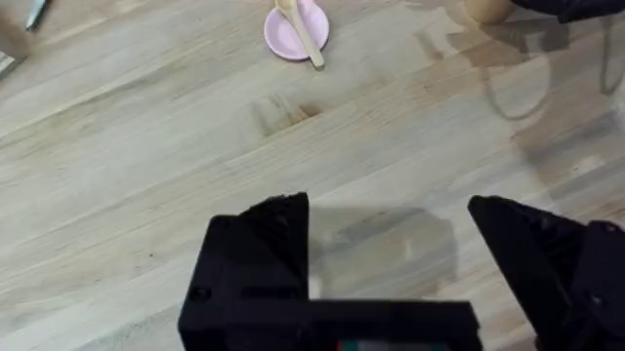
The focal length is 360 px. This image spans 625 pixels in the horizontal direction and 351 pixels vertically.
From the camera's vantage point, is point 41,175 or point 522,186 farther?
point 41,175

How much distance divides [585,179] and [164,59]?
1.715 feet

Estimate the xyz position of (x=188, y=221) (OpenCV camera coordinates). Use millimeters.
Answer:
(-142, 51, 420)

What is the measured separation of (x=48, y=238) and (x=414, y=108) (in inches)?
18.30

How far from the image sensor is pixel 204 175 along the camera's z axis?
42.7cm

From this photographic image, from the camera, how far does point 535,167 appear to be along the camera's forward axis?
41.1 cm

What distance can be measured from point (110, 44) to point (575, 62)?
575mm

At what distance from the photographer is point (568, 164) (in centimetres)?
41.0

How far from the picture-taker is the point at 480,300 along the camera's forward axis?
0.394 m

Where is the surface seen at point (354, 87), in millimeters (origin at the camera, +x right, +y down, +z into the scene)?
(54, -112, 434)

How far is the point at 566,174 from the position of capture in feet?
1.339

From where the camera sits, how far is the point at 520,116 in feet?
1.377

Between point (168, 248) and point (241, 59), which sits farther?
point (241, 59)

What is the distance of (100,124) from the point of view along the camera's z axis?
1.447 ft

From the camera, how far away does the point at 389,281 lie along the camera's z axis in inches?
15.79

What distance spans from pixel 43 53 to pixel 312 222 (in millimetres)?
409

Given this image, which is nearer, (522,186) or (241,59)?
(522,186)

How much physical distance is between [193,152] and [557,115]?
434mm

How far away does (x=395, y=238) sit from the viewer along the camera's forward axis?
1.336 ft

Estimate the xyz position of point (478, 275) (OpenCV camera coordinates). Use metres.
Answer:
(0.188, 0.108, 0.397)

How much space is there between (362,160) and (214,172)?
0.584 feet
